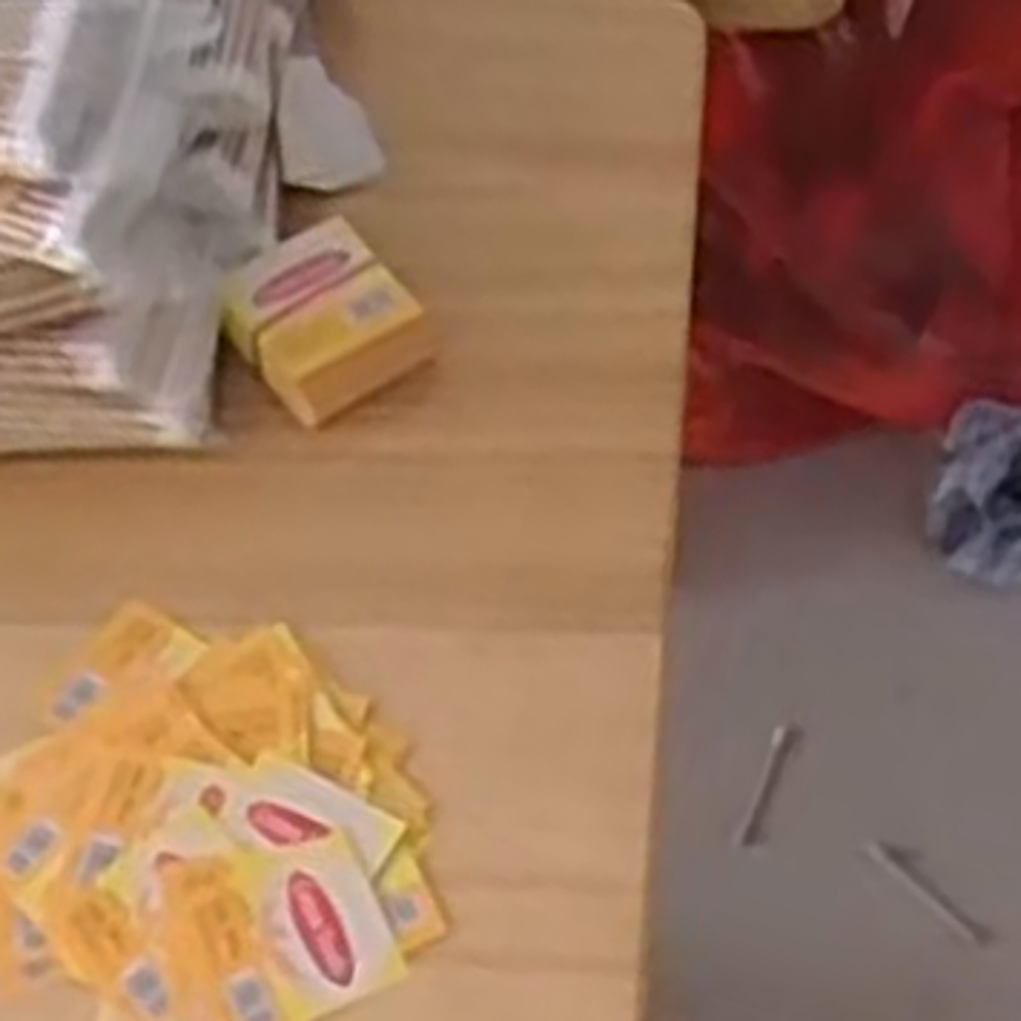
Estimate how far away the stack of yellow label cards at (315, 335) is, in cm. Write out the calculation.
Opposite edges: (267, 250), (384, 394)
Real size: about 5.0 cm
Size in pixels = sqrt((384 - 267)^2 + (394 - 250)^2) = 186 px
Focal length: about 2050 px
Depth = focal length * real size / size in pixels = 2050 * 5.0 / 186 = 55.1 cm
